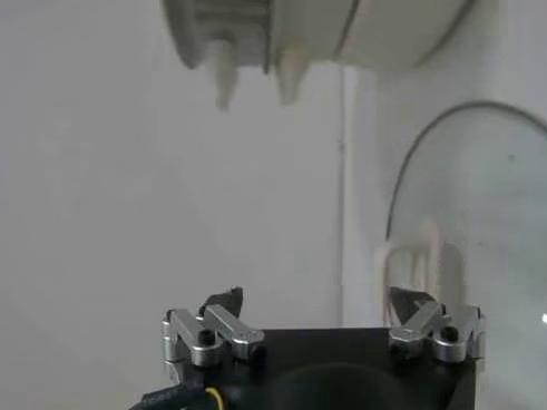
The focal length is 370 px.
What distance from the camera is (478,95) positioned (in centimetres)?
25.2

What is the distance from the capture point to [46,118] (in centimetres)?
60.3

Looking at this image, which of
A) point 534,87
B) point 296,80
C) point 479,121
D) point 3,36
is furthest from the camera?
point 3,36

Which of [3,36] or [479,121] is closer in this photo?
[479,121]

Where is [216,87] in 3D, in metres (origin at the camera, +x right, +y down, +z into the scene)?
(-0.045, -0.094, 0.298)

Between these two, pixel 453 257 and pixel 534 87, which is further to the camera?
pixel 453 257

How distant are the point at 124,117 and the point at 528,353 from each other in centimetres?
60.7

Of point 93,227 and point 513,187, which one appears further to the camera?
point 93,227

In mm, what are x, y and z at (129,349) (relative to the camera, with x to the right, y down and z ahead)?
(-246, 248, 641)

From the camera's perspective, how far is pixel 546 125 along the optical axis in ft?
0.63

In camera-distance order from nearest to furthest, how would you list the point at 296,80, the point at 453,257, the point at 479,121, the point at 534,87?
the point at 534,87 < the point at 479,121 < the point at 453,257 < the point at 296,80

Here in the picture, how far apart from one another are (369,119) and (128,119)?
15.10 inches

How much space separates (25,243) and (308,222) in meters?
0.47

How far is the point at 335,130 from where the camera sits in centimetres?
63.0

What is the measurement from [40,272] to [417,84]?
63.3 cm

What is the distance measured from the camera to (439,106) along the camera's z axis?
0.31 metres

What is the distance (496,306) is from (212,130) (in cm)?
49.7

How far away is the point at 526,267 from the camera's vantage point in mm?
208

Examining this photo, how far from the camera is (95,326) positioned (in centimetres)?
63.4

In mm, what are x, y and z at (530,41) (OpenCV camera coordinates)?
(150, -95, 203)

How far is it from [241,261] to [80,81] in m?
0.39

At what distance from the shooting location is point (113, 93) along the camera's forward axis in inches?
23.77

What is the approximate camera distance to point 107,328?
0.64 metres
